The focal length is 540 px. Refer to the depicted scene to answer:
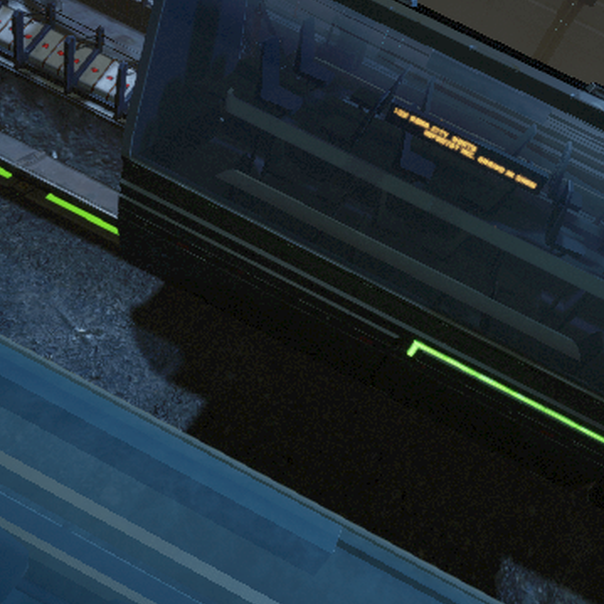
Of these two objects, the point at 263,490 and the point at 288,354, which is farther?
the point at 288,354

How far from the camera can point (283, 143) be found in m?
8.84

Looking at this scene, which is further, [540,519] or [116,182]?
[116,182]

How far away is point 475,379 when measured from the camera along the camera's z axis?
293 inches

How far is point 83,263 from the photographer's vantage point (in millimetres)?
10190

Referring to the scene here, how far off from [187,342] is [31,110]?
6314mm

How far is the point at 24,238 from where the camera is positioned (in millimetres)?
10218

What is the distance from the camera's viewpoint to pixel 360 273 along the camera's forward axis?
23.3 feet

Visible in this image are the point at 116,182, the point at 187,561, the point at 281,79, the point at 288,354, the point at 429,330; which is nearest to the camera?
the point at 187,561

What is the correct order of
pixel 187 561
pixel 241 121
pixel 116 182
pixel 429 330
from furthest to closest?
pixel 116 182, pixel 241 121, pixel 429 330, pixel 187 561

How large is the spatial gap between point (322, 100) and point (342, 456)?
5.57 m

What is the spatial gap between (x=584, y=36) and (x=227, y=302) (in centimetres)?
1845

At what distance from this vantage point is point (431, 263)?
8843mm

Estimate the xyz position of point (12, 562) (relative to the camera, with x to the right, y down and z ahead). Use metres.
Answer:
(-1.29, 1.15, 2.91)

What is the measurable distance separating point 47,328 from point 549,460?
791 centimetres

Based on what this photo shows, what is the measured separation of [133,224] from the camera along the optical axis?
825 cm

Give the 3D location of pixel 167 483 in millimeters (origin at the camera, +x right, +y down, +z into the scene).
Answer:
(-544, 737, 2546)

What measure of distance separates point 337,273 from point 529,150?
12.1 meters

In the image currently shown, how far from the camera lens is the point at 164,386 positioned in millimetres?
9075

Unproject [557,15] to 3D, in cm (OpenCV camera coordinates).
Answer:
(958, -1069, 1768)

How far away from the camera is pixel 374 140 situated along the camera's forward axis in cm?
756

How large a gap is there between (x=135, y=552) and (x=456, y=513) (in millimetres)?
6870

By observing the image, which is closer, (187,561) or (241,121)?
(187,561)
